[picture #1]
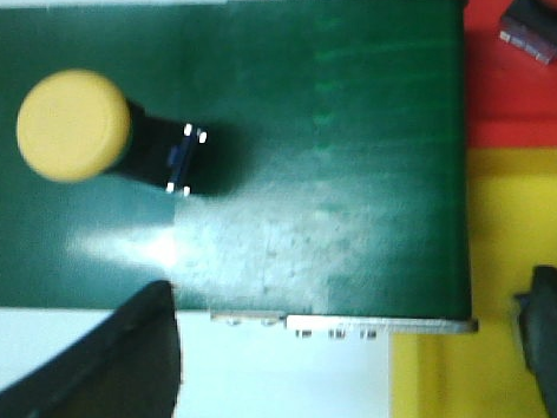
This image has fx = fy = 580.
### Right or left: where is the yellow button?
left

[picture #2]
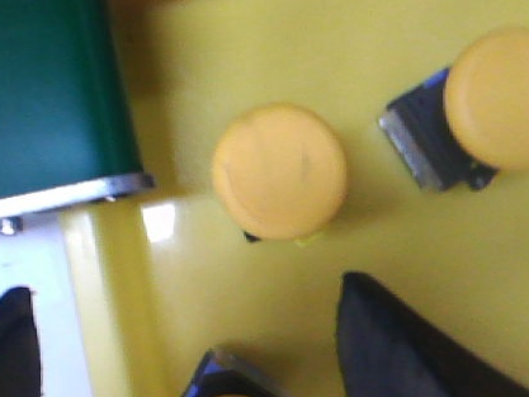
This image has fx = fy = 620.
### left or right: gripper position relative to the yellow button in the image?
left

